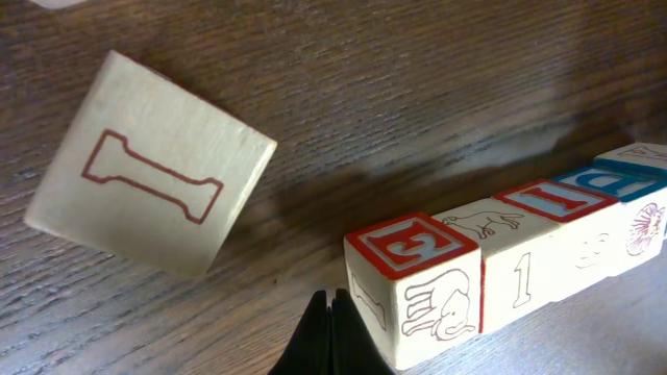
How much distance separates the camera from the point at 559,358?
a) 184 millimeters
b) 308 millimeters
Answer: a
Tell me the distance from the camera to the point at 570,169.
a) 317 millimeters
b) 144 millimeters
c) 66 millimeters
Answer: b
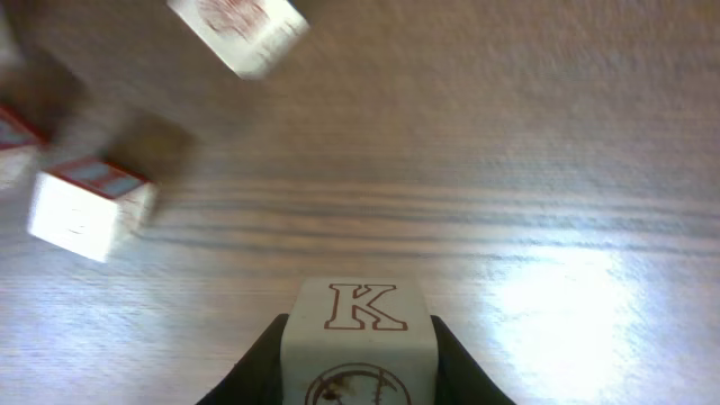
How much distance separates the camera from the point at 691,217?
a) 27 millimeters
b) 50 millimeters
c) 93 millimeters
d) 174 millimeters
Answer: d
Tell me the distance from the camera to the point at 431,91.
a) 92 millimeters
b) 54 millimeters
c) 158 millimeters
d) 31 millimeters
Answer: c
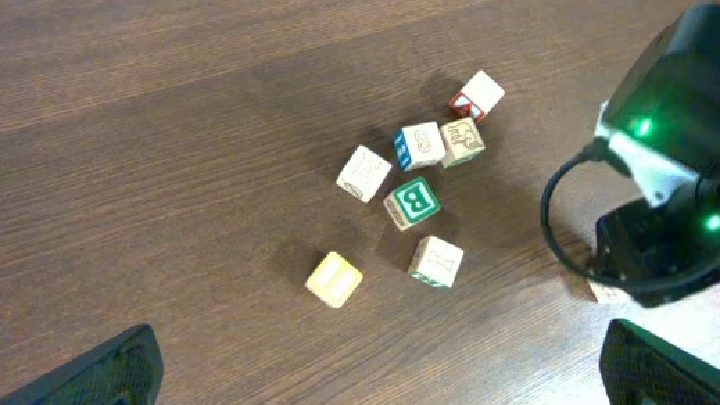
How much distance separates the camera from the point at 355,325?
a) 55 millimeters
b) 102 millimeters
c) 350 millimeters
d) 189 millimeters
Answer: c
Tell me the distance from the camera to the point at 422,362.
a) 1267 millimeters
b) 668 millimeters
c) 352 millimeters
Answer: c
